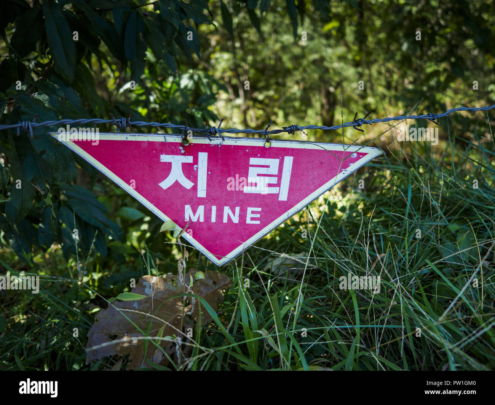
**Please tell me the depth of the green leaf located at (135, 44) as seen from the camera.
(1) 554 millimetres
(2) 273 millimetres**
1

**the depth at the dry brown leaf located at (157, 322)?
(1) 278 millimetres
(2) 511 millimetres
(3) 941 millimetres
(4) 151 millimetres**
2

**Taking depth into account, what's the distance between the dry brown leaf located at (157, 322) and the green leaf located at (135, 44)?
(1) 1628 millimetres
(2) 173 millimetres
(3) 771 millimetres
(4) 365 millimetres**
4

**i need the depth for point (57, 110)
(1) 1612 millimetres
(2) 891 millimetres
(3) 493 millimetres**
3

